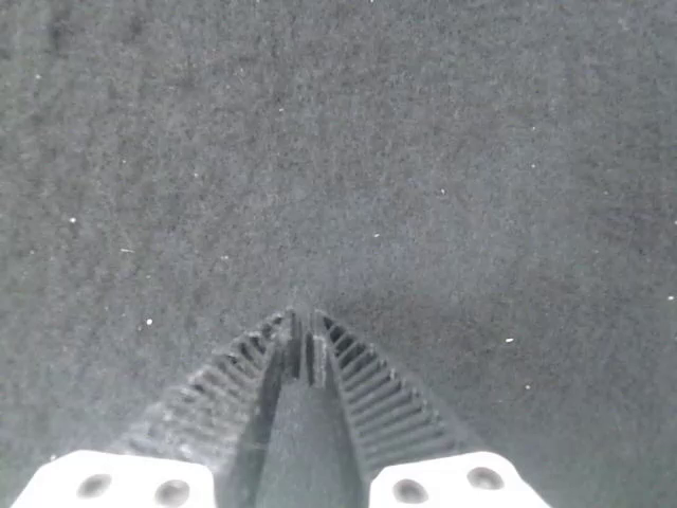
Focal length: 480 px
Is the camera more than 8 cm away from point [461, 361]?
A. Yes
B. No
A
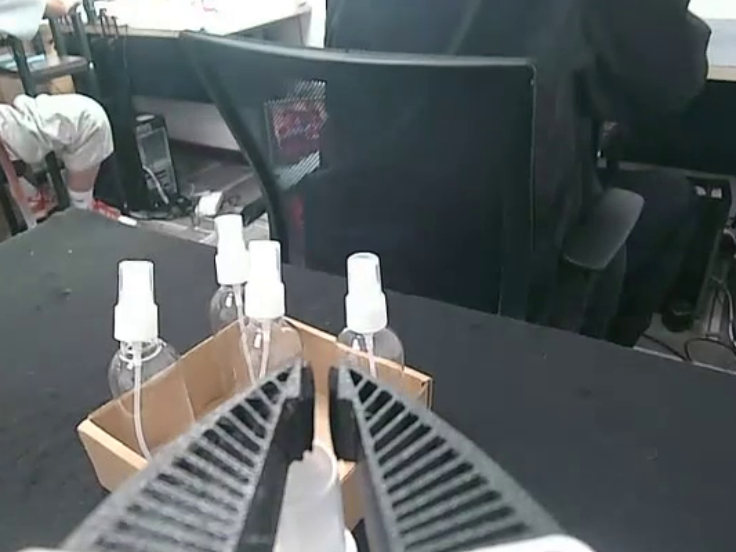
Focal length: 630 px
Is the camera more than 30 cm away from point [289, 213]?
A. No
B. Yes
B
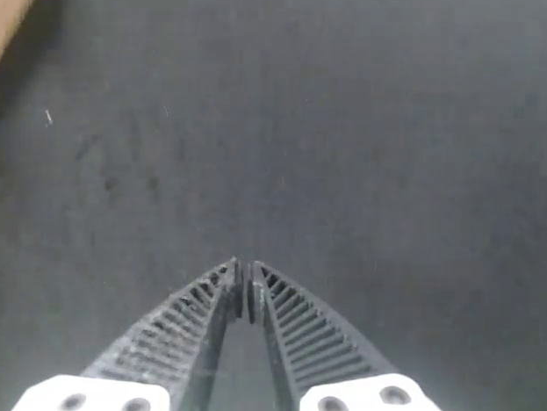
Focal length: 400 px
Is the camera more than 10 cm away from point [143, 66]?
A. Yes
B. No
A
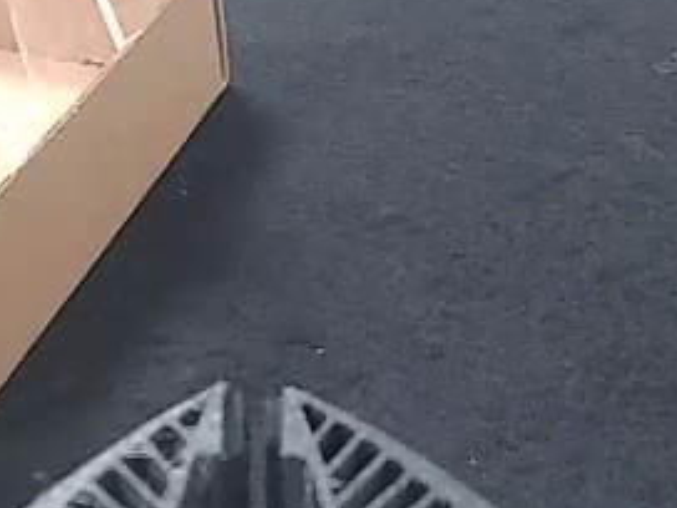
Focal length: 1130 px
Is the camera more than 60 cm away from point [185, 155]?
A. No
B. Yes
A
